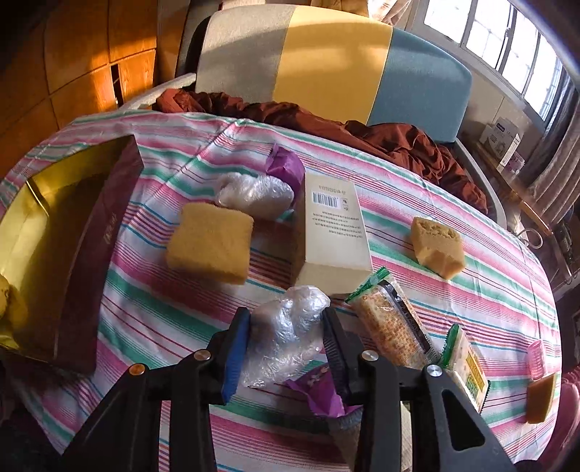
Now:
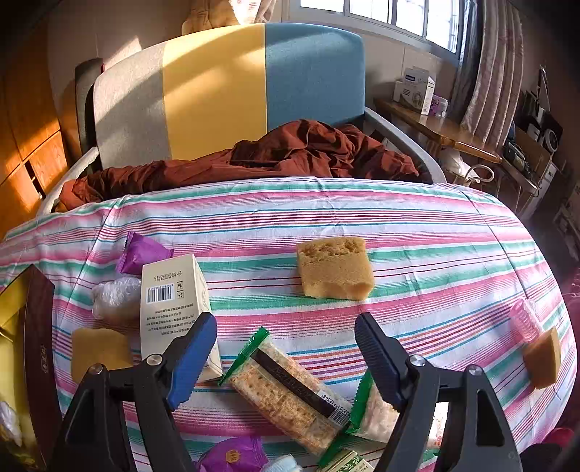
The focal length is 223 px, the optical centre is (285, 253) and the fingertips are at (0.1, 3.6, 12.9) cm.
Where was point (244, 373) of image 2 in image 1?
[375, 294]
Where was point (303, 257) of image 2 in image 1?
[420, 227]
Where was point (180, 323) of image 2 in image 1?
[347, 229]
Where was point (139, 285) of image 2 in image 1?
[287, 189]
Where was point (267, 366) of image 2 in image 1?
[392, 295]
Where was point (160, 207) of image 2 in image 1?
[289, 141]
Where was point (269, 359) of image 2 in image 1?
[394, 290]
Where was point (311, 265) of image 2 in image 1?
[427, 235]
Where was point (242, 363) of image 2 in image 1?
[370, 287]
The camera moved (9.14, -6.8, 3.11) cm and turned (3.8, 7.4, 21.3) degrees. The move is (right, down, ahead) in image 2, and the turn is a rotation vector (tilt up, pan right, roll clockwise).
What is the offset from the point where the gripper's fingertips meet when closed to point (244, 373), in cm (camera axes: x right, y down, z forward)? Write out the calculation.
Same point in image 1: (375, 294)
Lens distortion: too large to triangulate
Estimated depth ≈ 14.6 cm
Right of the camera ≈ -3.0 cm
Down from the camera ≈ 8.8 cm
From the fingertips = (right, down, depth) − fingertips = (-3.0, 8.8, 14.6) − (0.1, 3.6, 12.9) = (-3.1, 5.2, 1.7) cm
Would the fingertips close on that exact spot? no
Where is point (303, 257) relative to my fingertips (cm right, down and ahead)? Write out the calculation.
Same point in image 1: (420, 227)
Lens distortion: too large to triangulate
Estimated depth ≈ 21.1 cm
Right of the camera = (x − centre x) × depth / focal length = (303 − 285) × 21.1 / 223 = 1.7 cm
Down from the camera = (y − centre y) × depth / focal length = (257 − 253) × 21.1 / 223 = 0.4 cm
From the fingertips = (right, down, depth) − fingertips = (1.7, 0.4, 21.1) − (0.1, 3.6, 12.9) = (1.6, -3.2, 8.2) cm
Would the fingertips close on that exact spot? no
